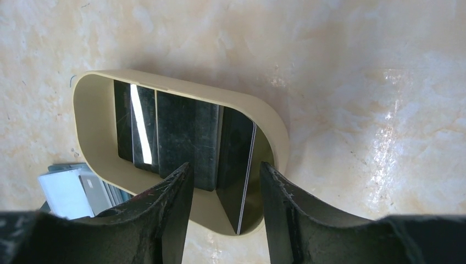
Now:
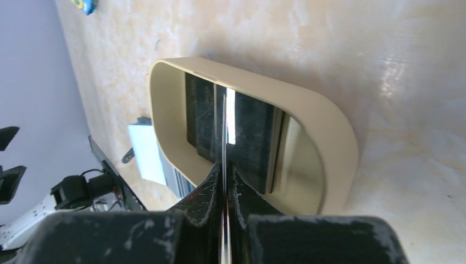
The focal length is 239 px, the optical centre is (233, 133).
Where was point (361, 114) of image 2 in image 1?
[285, 109]
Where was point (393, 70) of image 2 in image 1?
[300, 74]
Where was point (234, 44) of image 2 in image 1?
[167, 70]
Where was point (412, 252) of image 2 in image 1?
[340, 202]
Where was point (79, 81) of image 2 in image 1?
out of view
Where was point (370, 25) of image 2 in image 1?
[279, 45]
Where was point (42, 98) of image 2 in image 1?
out of view
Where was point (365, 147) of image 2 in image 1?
[293, 133]
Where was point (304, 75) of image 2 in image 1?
[236, 88]
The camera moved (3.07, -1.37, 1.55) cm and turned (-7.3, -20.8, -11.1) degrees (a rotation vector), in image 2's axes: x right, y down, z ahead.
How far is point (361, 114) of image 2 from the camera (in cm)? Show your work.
Same point in image 1: (285, 109)
Lens distortion: small
With the camera's turn undone = (285, 109) rotated by (7.3, 20.8, 11.1) degrees = (399, 93)
Shift in x = 399 - 361 = 38 px
Pixels from centre = 399 - 233 = 166 px
Depth = (focal length * move right - pixels from centre * move ahead) / shift = (239 * 3.07 - 166 * 1.55) / 38 = (733.73 - 257.3) / 38 = 476.43 / 38 = 12.5 cm
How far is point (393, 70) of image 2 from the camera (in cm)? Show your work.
Same point in image 1: (300, 74)
Lens distortion: small
With the camera's turn undone = (300, 74) rotated by (7.3, 20.8, 11.1) degrees = (432, 52)
Shift in x = 432 - 393 = 39 px
Pixels from centre = 432 - 233 = 199 px
Depth = (focal length * move right - pixels from centre * move ahead) / shift = (239 * 3.07 - 199 * 1.55) / 39 = (733.73 - 308.45) / 39 = 425.28 / 39 = 10.9 cm
